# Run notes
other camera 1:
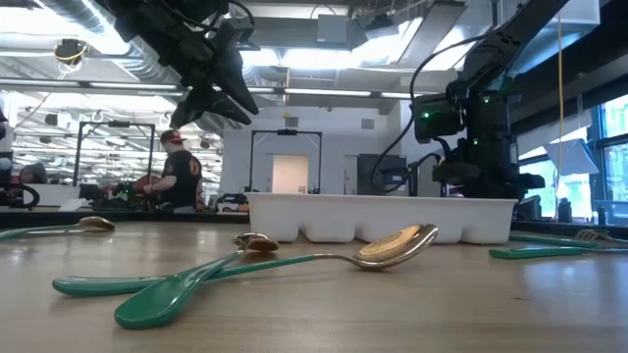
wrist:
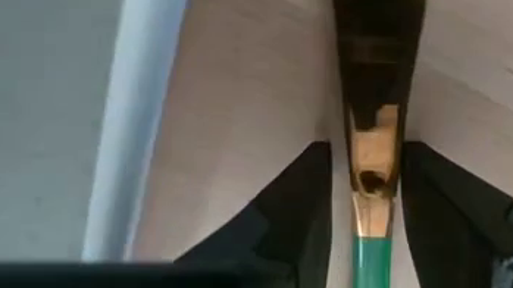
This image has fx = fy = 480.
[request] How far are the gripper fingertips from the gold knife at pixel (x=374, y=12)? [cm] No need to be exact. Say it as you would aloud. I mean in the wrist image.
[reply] Four centimetres
